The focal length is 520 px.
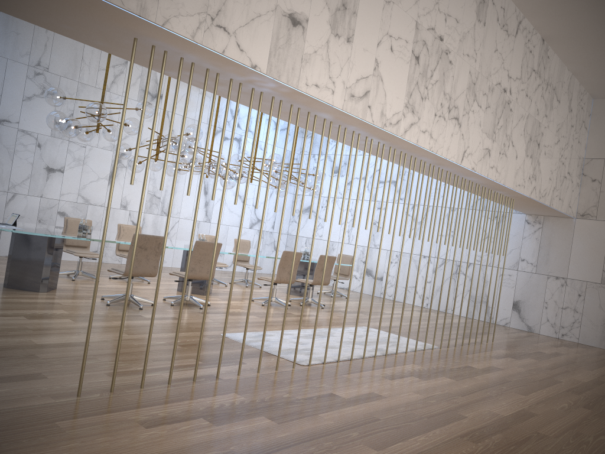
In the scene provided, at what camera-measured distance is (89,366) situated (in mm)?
4210

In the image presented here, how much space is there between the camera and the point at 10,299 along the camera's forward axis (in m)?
6.31

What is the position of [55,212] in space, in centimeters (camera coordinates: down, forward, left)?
(-30, 1087, 513)

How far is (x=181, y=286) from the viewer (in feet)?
29.9

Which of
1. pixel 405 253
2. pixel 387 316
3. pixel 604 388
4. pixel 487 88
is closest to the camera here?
pixel 604 388

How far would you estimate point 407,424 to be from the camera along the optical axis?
157 inches

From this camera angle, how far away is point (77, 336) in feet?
16.6

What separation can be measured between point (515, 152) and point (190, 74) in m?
5.82

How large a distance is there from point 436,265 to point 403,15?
3.29 meters

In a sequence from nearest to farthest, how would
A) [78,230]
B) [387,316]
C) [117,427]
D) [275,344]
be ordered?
[117,427] → [275,344] → [78,230] → [387,316]

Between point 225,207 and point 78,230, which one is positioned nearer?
point 78,230

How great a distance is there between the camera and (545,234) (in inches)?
440

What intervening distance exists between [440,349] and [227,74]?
5.01 m

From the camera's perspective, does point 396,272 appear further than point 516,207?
Yes

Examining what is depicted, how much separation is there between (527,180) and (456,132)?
105 inches

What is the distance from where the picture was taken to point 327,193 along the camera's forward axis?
15.3 meters

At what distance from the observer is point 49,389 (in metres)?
3.57

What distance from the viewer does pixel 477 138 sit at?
701 centimetres

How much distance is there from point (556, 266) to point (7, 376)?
10351mm

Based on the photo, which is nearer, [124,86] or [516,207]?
[516,207]

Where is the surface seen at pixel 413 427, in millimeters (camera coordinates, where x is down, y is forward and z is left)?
(1505, 3933, -836)

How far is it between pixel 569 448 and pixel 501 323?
312 inches

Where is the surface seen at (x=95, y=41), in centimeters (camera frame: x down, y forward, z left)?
(-139, 394, 156)
